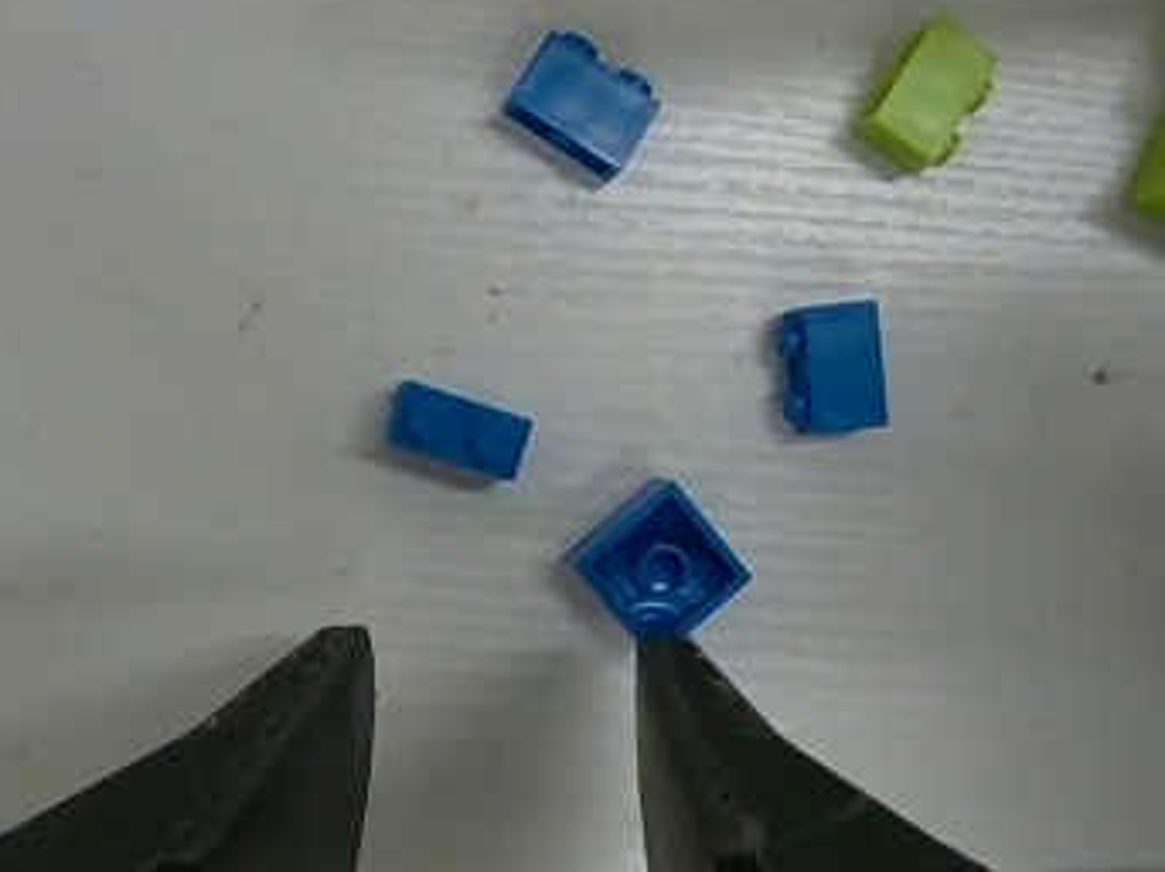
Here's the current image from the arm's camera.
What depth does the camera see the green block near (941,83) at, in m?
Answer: 0.162 m
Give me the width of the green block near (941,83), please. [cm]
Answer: 1.1 cm
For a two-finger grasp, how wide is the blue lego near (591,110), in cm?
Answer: 1.5 cm
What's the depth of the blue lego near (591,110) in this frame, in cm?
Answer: 15.7 cm
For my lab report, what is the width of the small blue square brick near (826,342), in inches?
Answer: 0.4 in
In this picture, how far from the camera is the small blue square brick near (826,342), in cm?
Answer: 16.2 cm
